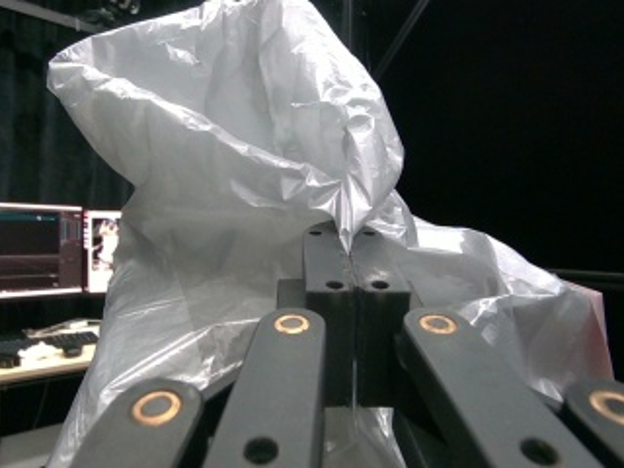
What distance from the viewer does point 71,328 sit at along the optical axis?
1627mm

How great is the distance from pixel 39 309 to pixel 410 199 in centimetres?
154.1

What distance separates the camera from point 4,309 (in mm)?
1591

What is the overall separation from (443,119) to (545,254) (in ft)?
1.620

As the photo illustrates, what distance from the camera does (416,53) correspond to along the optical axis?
136.6cm

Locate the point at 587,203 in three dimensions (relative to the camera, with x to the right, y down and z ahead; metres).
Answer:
(0.651, -0.072, 1.018)

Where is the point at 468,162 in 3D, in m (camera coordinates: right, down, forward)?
(0.456, -0.208, 1.249)

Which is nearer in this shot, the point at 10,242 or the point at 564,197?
the point at 564,197

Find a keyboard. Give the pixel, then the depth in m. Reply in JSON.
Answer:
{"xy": [20, 346], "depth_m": 1.352}

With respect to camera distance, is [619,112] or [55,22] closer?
[619,112]

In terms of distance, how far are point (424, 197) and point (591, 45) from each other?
57.7cm

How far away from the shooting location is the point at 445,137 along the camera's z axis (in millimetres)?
1307

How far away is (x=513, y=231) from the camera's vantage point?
1151 millimetres

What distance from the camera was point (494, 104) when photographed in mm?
1180

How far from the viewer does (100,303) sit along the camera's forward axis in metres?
1.867

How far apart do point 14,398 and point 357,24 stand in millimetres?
1971

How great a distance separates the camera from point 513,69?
112.5 cm

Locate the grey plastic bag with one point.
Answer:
(273, 176)
